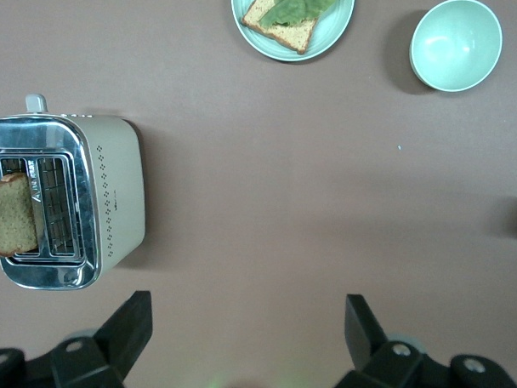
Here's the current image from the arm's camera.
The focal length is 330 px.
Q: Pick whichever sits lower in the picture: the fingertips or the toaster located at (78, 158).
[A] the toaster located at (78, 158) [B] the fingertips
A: B
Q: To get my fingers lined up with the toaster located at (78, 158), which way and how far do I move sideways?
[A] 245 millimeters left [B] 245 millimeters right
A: A
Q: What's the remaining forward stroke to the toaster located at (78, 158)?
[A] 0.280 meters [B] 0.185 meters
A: A
